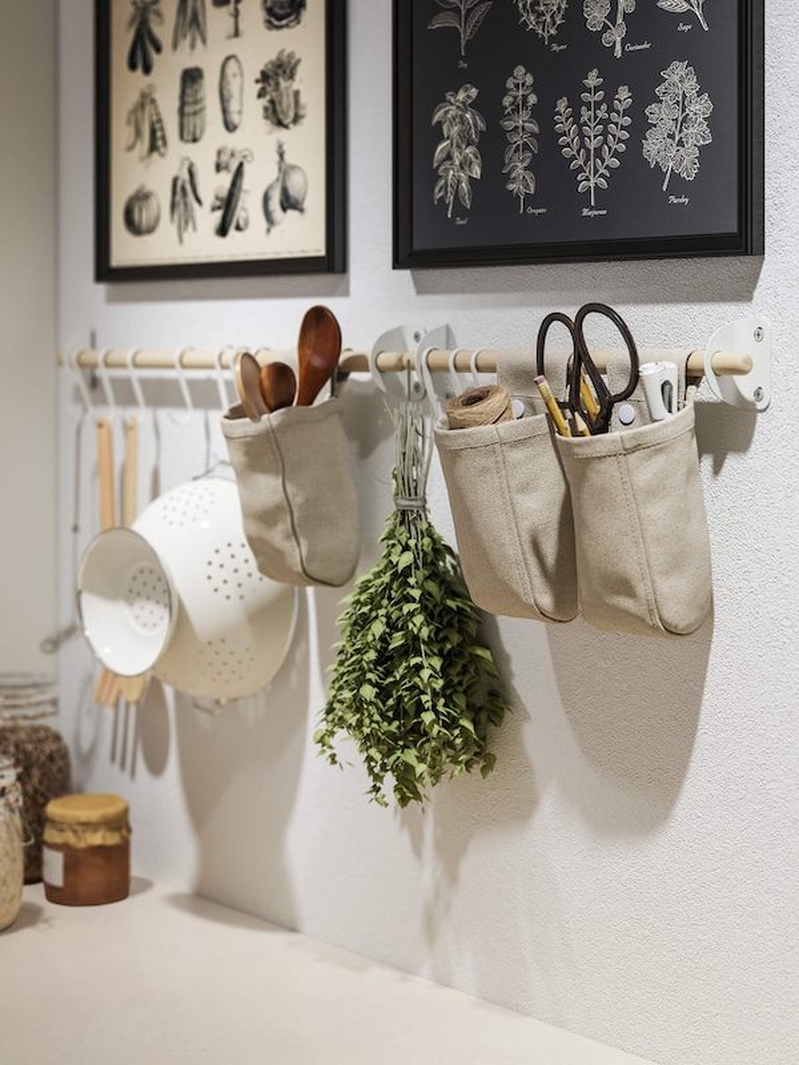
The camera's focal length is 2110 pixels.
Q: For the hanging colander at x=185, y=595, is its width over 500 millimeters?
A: No
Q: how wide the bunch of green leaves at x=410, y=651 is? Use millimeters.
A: I'd say 128 millimeters.
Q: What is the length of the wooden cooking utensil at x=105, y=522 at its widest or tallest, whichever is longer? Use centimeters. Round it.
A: close to 30 centimeters
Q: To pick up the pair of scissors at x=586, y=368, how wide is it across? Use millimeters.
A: My estimate is 95 millimeters.
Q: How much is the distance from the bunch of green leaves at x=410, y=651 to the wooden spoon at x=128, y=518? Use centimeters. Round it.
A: Around 51 centimeters.
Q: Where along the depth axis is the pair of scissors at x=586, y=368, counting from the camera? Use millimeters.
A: Roughly 1629 millimeters from the viewpoint.
